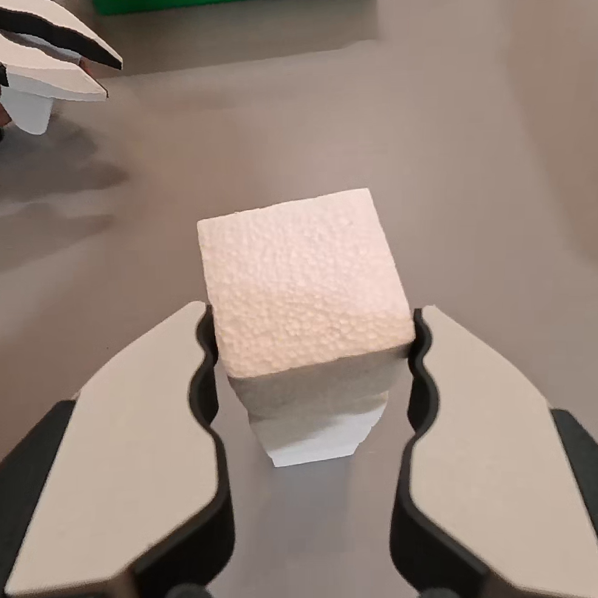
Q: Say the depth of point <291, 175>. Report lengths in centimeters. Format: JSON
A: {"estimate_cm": 39.6}
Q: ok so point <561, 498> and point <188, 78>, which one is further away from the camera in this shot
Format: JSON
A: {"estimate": "point <188, 78>"}
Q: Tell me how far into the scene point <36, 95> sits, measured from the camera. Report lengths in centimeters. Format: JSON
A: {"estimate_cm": 33.9}
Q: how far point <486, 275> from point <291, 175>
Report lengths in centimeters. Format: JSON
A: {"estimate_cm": 16.8}
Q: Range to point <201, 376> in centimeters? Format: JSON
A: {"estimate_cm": 9.9}
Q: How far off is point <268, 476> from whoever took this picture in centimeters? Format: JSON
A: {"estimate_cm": 29.1}
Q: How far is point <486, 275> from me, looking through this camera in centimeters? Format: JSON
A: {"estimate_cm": 35.2}
